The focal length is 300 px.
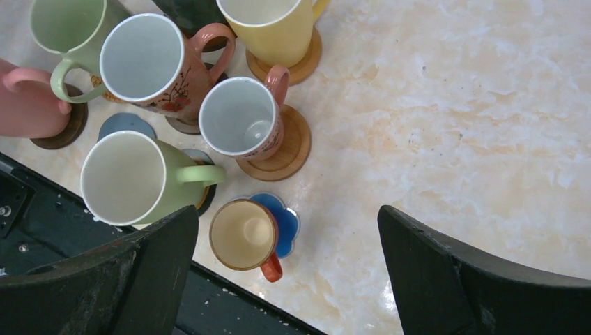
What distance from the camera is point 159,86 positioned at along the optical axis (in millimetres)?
319

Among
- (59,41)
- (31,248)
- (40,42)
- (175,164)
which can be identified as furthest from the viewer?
(31,248)

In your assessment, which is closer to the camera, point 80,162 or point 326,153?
point 326,153

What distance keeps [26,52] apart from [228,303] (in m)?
0.440

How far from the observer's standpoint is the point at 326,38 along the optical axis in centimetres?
35.2

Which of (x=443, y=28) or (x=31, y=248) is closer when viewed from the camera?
(x=443, y=28)

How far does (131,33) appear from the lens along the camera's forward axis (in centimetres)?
27.3

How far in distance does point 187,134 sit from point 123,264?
0.979 ft

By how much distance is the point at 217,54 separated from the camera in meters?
0.371

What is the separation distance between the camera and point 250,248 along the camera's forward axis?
30.8cm

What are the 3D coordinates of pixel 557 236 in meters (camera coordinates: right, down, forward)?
(0.255, 0.065, 0.290)

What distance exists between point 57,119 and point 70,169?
0.207ft

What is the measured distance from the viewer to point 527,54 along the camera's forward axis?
12.43 inches

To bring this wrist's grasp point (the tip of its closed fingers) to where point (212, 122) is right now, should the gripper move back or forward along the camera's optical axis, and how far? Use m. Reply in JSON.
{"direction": "forward", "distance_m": 0.121}

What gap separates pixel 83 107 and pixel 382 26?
385 millimetres

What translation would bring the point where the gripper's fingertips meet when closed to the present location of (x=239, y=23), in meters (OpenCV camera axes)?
(-0.043, -0.141, 0.098)

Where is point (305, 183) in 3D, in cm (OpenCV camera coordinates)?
(1.1, 1.6, 33.4)

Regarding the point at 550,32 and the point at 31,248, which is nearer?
the point at 550,32

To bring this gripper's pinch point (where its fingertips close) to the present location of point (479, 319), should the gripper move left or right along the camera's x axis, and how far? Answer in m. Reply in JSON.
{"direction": "right", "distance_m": 0.047}

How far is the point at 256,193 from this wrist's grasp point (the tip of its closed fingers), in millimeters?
196

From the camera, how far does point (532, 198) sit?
0.298 meters

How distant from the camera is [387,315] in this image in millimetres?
304

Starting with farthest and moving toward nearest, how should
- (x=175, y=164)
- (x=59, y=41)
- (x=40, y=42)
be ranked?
1. (x=59, y=41)
2. (x=40, y=42)
3. (x=175, y=164)

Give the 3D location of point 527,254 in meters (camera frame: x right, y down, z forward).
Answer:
(0.228, 0.083, 0.292)

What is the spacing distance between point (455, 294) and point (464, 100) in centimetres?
29.7

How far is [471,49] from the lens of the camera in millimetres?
325

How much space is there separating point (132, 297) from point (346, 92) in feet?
0.988
